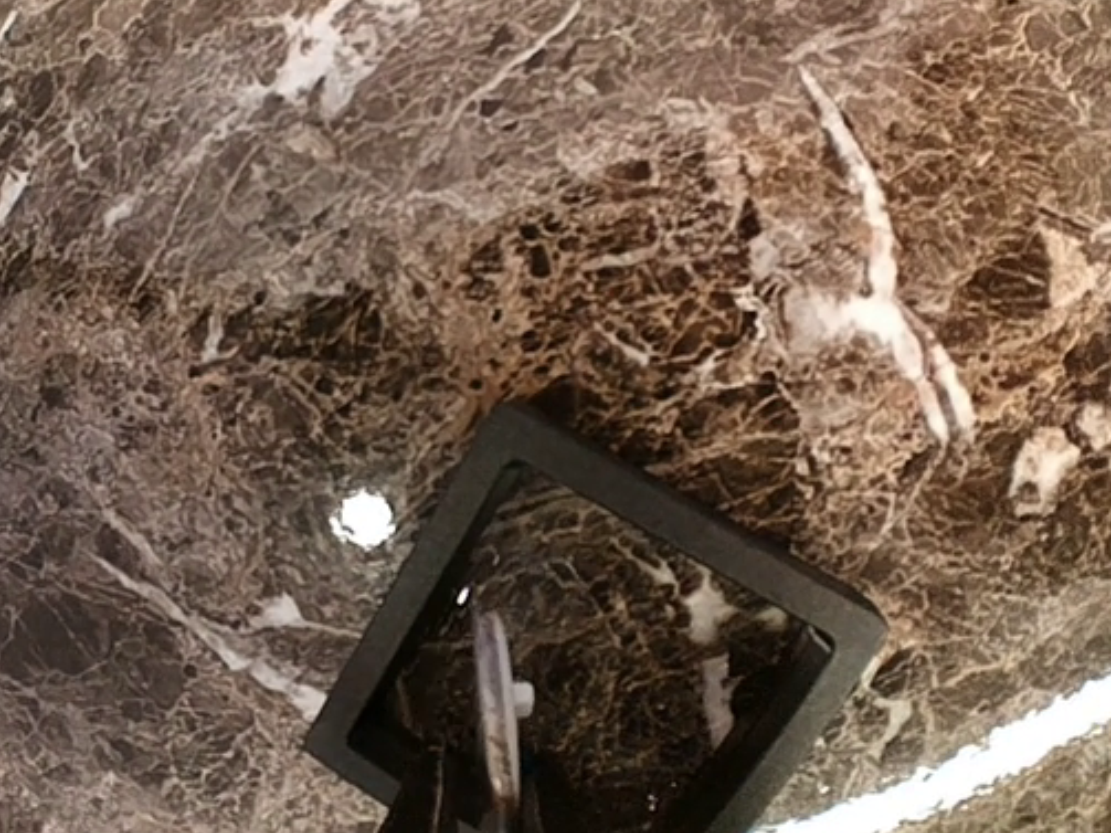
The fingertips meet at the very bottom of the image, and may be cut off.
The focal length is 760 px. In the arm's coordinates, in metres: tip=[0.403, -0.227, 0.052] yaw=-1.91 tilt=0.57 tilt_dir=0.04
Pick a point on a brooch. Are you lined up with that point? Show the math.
Brooch: at (498, 730)
Where the gripper would land: (472, 786)
Gap right in the picture ≈ 0.005 m
Gap up in the picture ≈ 0.010 m
Picture right, in the arm's axes = (cos(yaw), sin(yaw)) = (cos(-1.91), sin(-1.91)) = (-0.333, -0.943)
Picture up, in the arm's axes = (-sin(yaw), cos(yaw)) = (0.943, -0.333)
Move = gap right * picture right + gap up * picture up = 0.005 * (-0.333, -0.943) + 0.010 * (0.943, -0.333) = (0.008, -0.008) m
Target = tip + move = (0.403, -0.227) + (0.008, -0.008) = (0.411, -0.235) m
Distance to move = sqrt(0.008^2 + (-0.008)^2) = 0.011 m
Lined up (within 0.02 m)? 0.011 < 0.02, so yes
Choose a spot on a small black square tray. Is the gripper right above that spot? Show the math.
Small black square tray: at (683, 522)
Where the gripper would land: (472, 786)
Gap right in the picture ≈ 0.028 m
Gap up in the picture ≈ 0.034 m
Picture right, in the arm's axes = (cos(yaw), sin(yaw)) = (cos(-1.91), sin(-1.91)) = (-0.333, -0.943)
Picture up, in the arm's axes = (-sin(yaw), cos(yaw)) = (0.943, -0.333)
Move = gap right * picture right + gap up * picture up = 0.028 * (-0.333, -0.943) + 0.034 * (0.943, -0.333) = (0.023, -0.038) m
Target = tip + move = (0.403, -0.227) + (0.023, -0.038) = (0.426, -0.265) m
Distance to move = sqrt(0.023^2 + (-0.038)^2) = 0.044 m
Lined up (within 0.02 m)? 0.044 >= 0.02, so no
